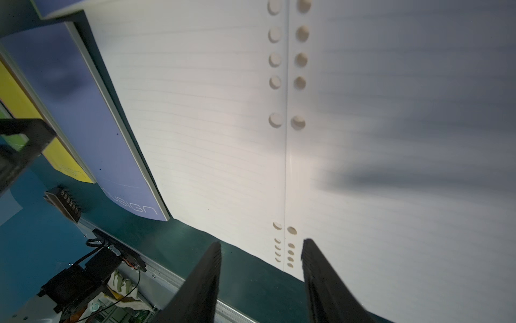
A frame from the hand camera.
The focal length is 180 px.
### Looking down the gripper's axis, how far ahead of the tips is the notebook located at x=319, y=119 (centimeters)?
approximately 2.8cm

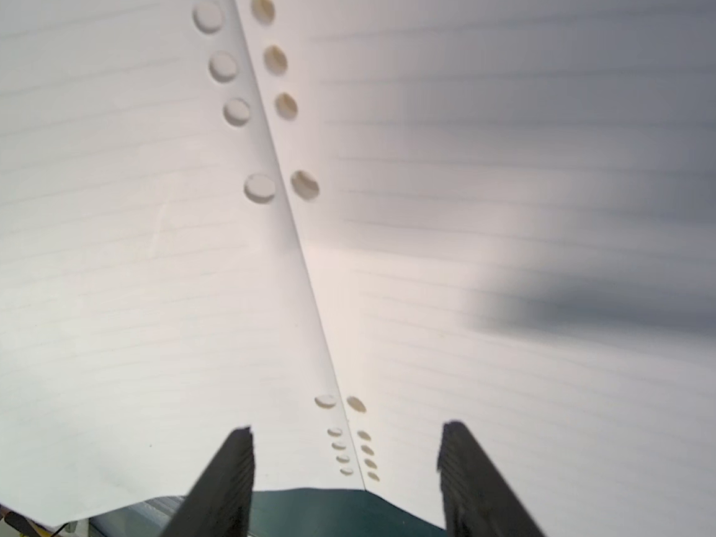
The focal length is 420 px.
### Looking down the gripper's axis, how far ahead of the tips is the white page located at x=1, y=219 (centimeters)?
approximately 4.0cm

